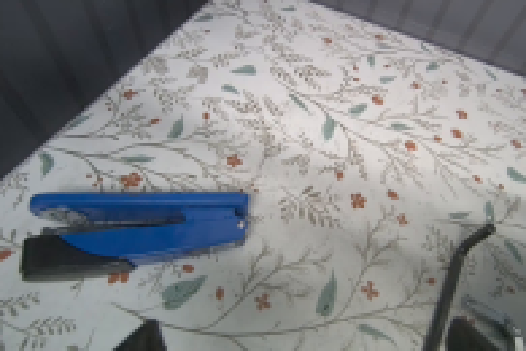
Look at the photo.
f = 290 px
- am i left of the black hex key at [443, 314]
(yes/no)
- yes
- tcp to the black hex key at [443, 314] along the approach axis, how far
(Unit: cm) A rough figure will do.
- around 10 cm
